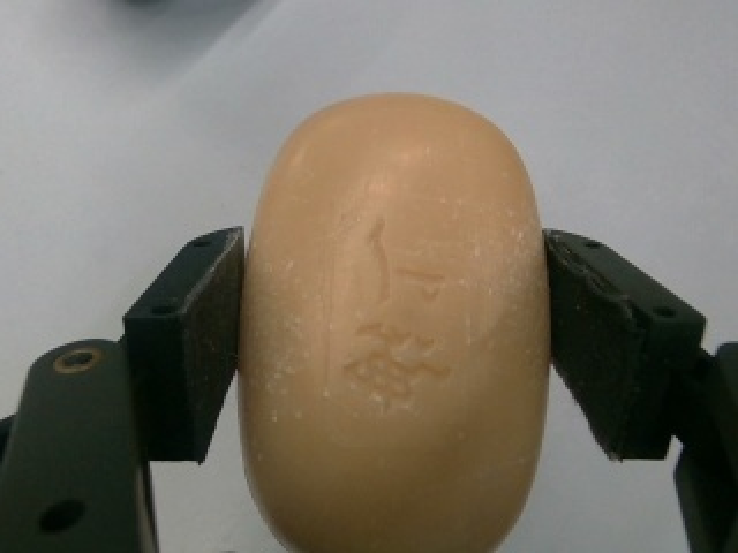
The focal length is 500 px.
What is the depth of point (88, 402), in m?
0.063
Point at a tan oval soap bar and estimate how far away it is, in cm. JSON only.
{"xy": [395, 360], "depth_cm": 8.1}
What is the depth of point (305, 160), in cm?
9.5
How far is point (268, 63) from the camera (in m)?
0.227
